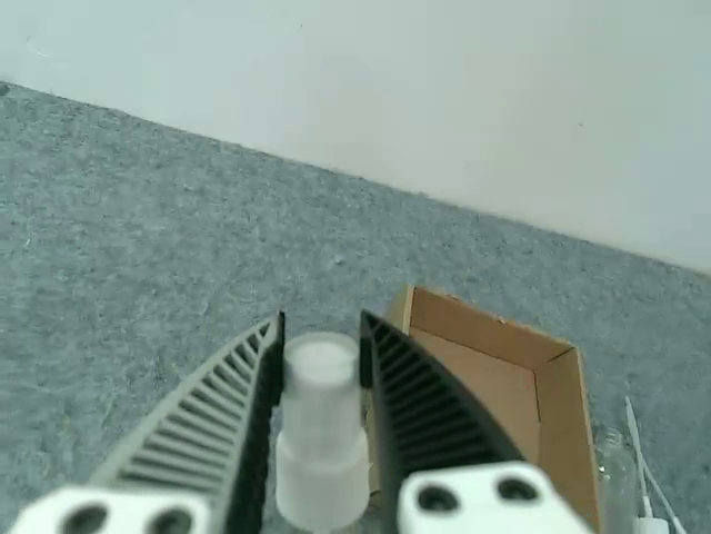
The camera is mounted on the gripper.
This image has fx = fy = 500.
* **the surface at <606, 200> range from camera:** 644 mm
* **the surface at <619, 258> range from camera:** 671 mm
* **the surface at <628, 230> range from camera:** 681 mm
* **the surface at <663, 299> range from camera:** 642 mm
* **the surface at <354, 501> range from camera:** 144 mm
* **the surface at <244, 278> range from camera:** 454 mm
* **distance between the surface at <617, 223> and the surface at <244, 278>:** 506 mm
